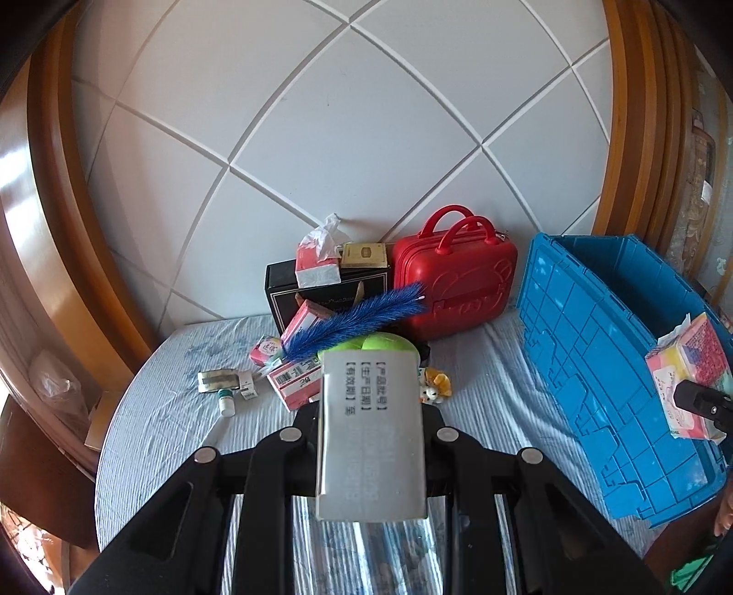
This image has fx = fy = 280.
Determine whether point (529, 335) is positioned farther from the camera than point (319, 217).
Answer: No.
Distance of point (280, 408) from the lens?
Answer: Roughly 553 mm.
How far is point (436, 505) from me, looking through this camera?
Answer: Roughly 379 mm.
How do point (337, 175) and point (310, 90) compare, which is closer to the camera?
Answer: Point (310, 90).
